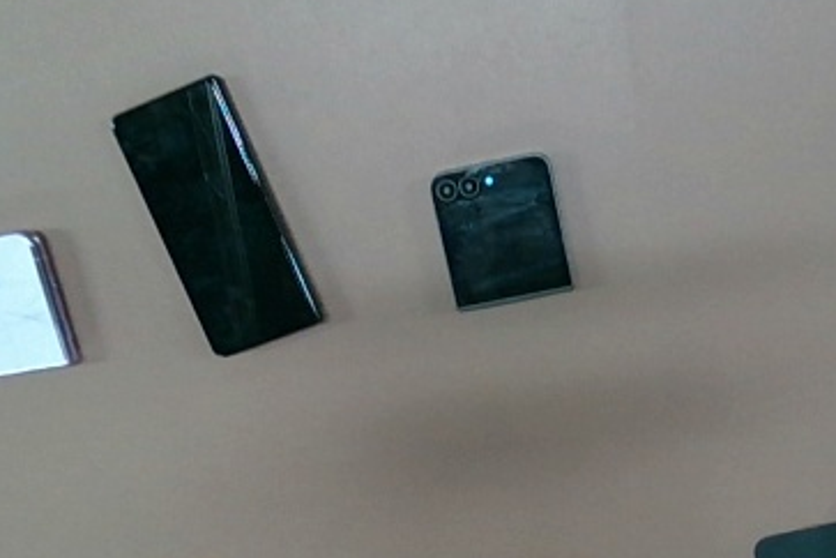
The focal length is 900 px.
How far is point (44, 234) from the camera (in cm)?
54.6
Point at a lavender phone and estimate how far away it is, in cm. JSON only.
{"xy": [1, 307], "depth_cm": 54.4}
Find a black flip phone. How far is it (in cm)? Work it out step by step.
Position in the image: (505, 234)
Endpoints: (486, 162), (515, 299)
Span in the image = sqrt((515 - 486)**2 + (299 - 162)**2) = 140 px
Physical span ~ 8.4 cm
Depth = focal length * physical span / span in the image = 900 * 8.4 / 140 = 54.0 cm
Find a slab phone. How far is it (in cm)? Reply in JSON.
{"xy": [219, 215], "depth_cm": 53.5}
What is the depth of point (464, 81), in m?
0.51
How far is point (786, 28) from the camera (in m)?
0.50
